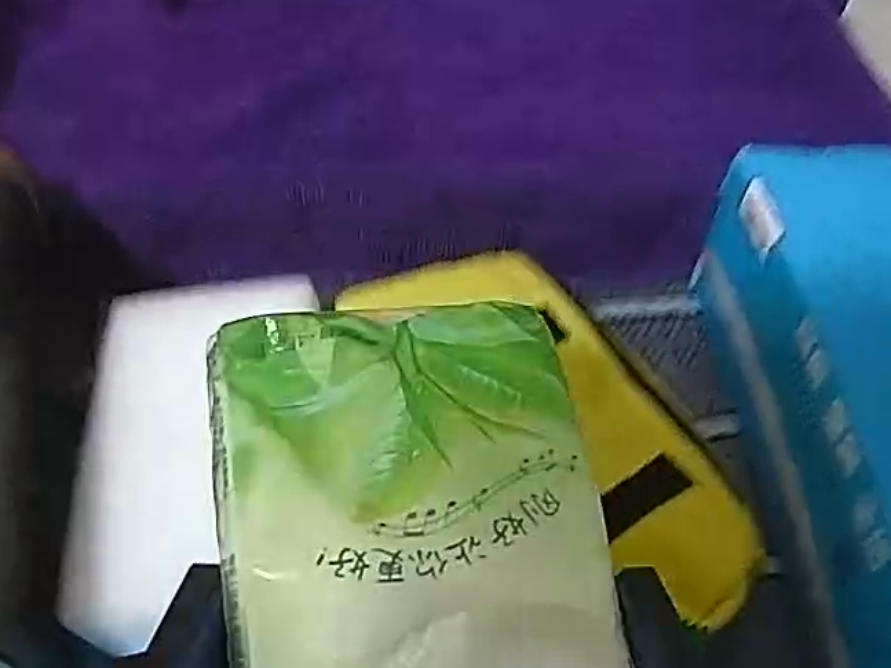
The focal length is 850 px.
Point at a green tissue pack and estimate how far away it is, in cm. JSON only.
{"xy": [416, 559], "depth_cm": 10.6}
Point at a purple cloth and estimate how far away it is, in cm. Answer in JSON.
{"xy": [362, 75], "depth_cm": 28.5}
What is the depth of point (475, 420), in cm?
11.9
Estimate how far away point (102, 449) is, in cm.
17.1
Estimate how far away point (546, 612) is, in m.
0.104
